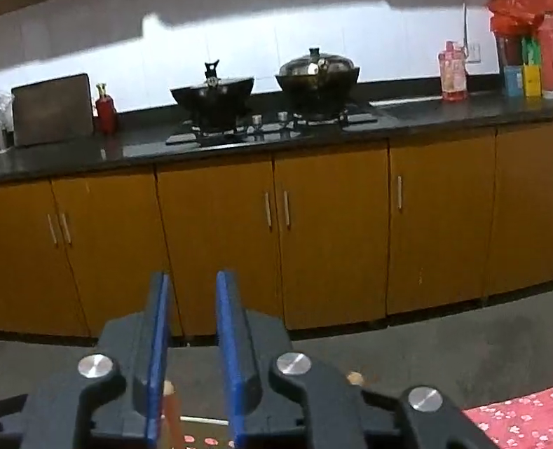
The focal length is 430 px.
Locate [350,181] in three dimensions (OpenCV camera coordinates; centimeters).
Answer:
(24.3, -13.5, 139.5)

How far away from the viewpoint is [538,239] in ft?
4.993

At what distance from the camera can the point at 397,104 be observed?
1756 mm

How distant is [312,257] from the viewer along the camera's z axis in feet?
4.881

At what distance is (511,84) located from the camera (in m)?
1.684

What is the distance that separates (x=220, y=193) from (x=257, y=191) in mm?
120

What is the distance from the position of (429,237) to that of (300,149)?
0.576m

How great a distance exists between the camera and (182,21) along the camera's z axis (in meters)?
1.705

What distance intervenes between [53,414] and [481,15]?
7.304 feet

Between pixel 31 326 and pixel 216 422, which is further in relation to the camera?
pixel 31 326

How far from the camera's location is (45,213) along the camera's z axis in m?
1.377

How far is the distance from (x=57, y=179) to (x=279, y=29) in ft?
3.669

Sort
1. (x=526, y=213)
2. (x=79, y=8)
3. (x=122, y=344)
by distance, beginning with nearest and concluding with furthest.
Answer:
1. (x=122, y=344)
2. (x=526, y=213)
3. (x=79, y=8)

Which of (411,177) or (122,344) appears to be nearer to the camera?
(122,344)

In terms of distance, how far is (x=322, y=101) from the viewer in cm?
153.8

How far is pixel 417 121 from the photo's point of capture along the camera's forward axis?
1.394m

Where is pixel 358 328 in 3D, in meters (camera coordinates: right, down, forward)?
(0.331, 0.410, 1.648)

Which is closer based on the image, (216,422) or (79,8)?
(216,422)

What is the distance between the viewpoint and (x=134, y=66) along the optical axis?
1.760 meters

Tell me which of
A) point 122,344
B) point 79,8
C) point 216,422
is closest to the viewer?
point 122,344

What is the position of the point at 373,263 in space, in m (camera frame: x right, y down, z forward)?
(0.350, 0.140, 1.512)

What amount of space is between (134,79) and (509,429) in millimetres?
1869

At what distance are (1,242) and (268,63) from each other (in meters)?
1.341
